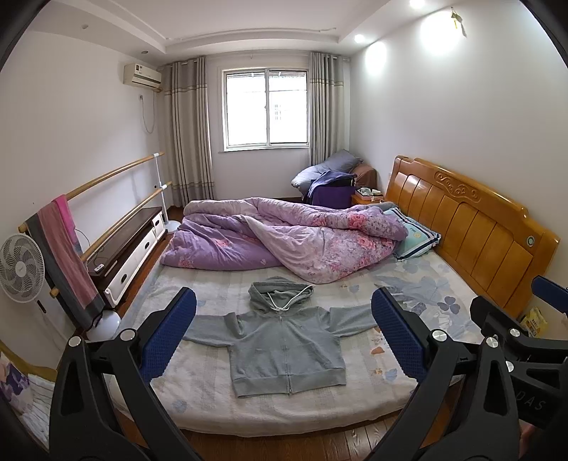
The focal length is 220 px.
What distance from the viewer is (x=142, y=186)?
257.5 cm

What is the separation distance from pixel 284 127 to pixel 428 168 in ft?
8.35

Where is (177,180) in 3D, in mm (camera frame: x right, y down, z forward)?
(-1828, -854, 3343)

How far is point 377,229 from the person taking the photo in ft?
4.36

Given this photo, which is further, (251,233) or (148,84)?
(148,84)

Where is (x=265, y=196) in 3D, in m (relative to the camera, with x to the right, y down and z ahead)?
(-0.315, -0.576, 3.687)

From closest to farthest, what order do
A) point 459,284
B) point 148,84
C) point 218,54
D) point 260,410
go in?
point 260,410, point 459,284, point 148,84, point 218,54

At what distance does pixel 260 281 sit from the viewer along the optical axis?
1.24 m

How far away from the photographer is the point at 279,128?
3403 mm

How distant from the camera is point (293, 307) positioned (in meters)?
1.06

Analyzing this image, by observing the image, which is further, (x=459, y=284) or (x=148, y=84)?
(x=148, y=84)

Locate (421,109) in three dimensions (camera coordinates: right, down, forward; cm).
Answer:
(132.8, -116.1, 154.5)

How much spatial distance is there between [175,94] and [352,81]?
292.8 centimetres

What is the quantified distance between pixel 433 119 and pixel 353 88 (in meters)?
2.05

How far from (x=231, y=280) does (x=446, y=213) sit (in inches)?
63.26

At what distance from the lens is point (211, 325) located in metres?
0.93

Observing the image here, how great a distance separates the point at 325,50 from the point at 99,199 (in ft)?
12.45

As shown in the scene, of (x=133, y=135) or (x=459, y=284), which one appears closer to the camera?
(x=459, y=284)

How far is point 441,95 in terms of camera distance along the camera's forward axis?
47.81 inches

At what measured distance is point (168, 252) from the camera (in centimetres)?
134.7

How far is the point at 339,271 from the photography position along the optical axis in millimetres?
1226

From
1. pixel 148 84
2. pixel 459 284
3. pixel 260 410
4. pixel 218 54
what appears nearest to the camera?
pixel 260 410

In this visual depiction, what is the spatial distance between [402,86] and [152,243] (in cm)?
338.1
